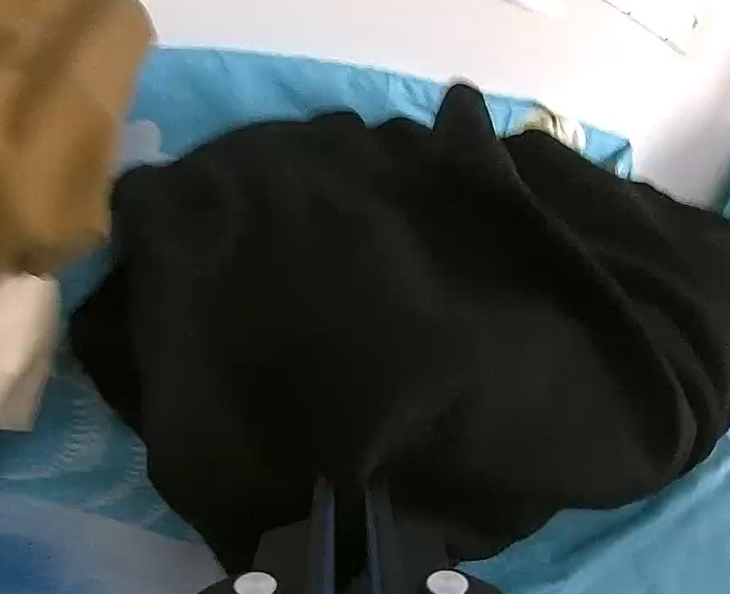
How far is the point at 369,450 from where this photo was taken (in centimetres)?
11.6

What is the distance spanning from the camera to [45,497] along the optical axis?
0.122m

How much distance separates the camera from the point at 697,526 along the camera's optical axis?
0.651 ft

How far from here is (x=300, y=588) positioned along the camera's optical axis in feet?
0.246

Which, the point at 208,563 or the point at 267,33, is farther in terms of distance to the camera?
the point at 267,33

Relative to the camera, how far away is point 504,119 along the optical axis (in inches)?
17.46

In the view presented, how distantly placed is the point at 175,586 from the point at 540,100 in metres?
0.501

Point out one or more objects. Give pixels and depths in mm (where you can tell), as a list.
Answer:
- blue-covered table (672, 575): 173 mm
- large black garment (422, 317)

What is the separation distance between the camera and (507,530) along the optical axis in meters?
0.137

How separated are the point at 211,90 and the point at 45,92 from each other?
0.762 feet

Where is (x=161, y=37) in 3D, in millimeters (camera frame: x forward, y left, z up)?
(285, 128, 173)

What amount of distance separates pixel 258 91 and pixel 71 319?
0.225m

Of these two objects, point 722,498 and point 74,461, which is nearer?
point 74,461

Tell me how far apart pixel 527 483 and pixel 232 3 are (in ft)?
1.050

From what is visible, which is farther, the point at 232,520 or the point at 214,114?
the point at 214,114

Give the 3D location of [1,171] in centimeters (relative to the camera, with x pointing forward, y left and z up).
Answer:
(8.5, 7.4, 2.9)

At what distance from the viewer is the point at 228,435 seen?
0.126 meters

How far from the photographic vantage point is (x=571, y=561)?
0.166 meters
